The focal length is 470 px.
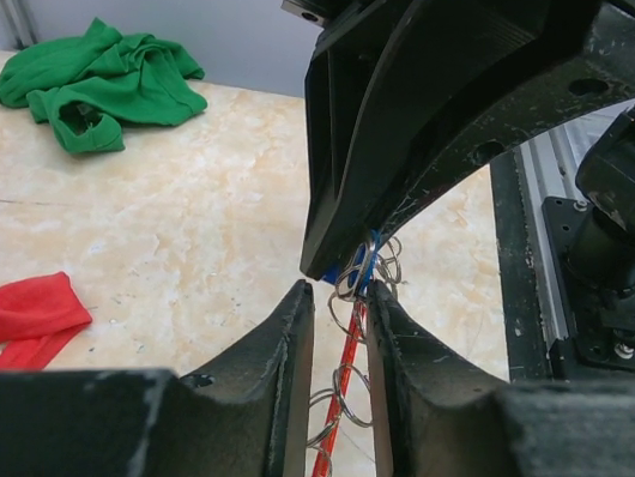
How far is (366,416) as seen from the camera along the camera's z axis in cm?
31.9

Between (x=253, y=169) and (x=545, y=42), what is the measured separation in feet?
1.395

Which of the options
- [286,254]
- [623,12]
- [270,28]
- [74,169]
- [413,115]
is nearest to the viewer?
[623,12]

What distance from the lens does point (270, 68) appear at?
67.1cm

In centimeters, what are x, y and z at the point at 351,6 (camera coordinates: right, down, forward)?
(1.0, -6.9, 13.7)

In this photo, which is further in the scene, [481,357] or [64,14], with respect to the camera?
[64,14]

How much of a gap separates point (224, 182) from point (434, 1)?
1.371ft

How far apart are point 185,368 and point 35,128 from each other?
1.205 feet

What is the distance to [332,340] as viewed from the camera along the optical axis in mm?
359

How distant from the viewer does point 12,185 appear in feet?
1.524

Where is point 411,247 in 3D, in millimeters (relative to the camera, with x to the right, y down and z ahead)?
(88, 8, 433)

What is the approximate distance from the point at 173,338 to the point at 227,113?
1.048ft

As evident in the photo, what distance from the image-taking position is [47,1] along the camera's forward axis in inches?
26.76

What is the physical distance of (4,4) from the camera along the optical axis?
67.4cm

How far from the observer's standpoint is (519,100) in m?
0.103

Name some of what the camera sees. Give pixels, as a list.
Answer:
- keyring (328, 428)

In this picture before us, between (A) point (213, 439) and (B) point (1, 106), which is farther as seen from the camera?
(B) point (1, 106)

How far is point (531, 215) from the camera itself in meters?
0.483
